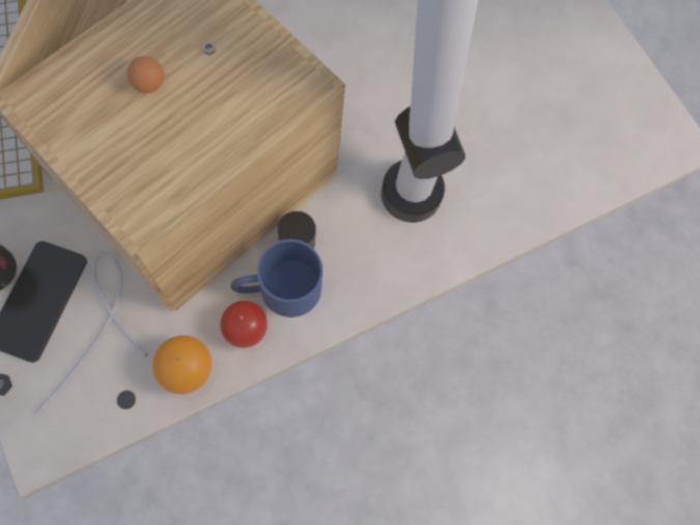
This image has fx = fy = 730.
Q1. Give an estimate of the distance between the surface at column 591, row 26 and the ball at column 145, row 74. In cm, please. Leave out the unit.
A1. 71.7

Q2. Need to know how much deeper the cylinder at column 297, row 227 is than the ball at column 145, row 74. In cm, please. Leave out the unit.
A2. 18.0

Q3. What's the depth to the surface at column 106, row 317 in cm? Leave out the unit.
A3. 94.8

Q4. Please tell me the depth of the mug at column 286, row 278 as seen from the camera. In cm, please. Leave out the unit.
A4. 97.5

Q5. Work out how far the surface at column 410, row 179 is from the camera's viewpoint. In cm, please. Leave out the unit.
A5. 93.0

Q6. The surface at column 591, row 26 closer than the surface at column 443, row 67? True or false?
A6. False.

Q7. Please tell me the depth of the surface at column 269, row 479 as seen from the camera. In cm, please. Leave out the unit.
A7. 165.3

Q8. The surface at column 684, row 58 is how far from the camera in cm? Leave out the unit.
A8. 207.9

